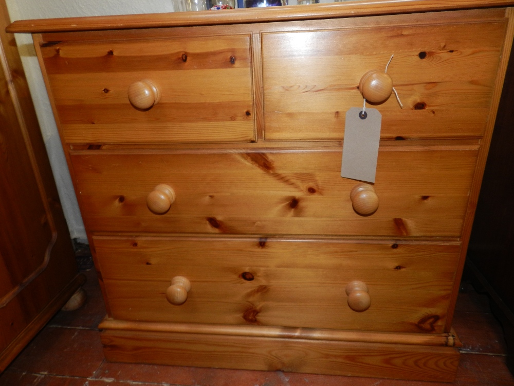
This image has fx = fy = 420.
Q1. Distance from camera to the wooden knob at (375,86): does it exceed 0.4 m? Reply YES or NO.
A1. YES

Q2. Give the depth of the cardboard price tag relative to the camera. In m, please. Leave out the unit.
A2. 0.704

Q3. What's the distance between the wooden knob at (375,86) and the spot at pixel (216,291) (m)? Leave out the unit.
A3. 0.496

